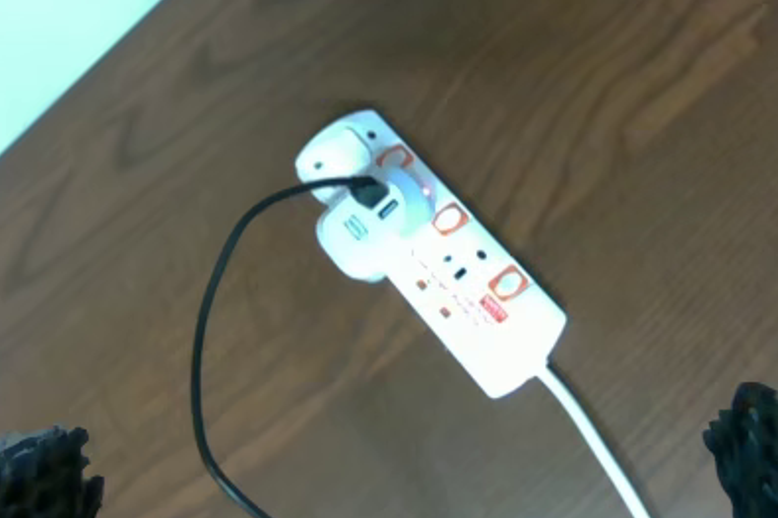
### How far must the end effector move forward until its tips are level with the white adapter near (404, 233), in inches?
11in

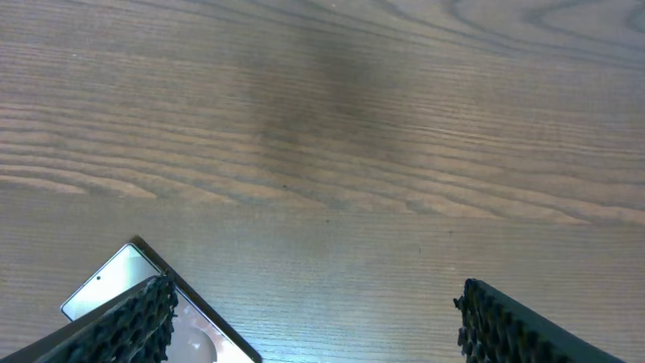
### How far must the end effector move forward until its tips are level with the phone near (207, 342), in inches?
5in

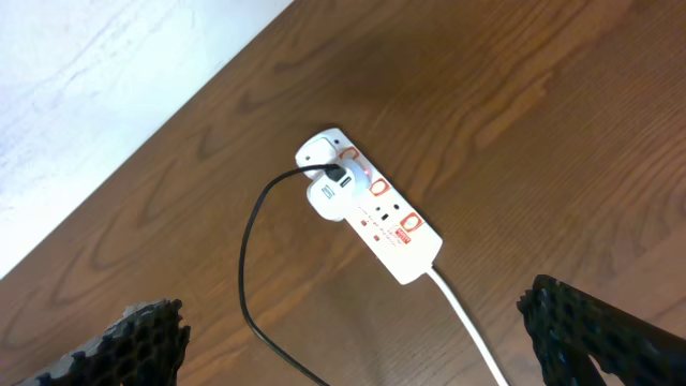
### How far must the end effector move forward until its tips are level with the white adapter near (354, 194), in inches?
11in

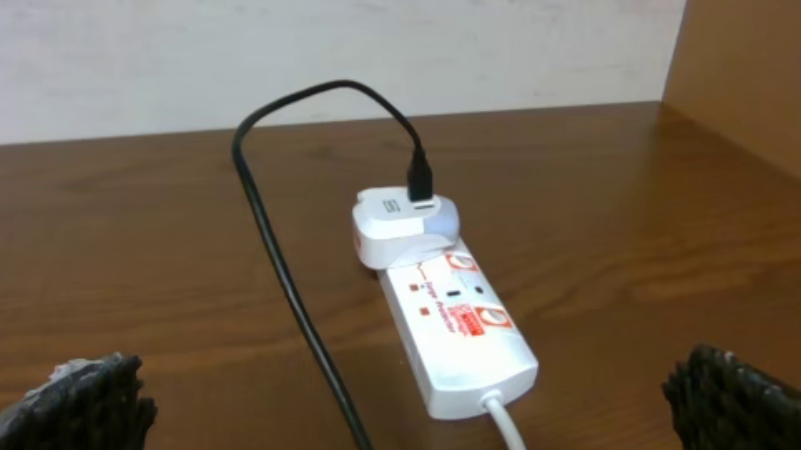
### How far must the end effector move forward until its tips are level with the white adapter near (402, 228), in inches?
9in

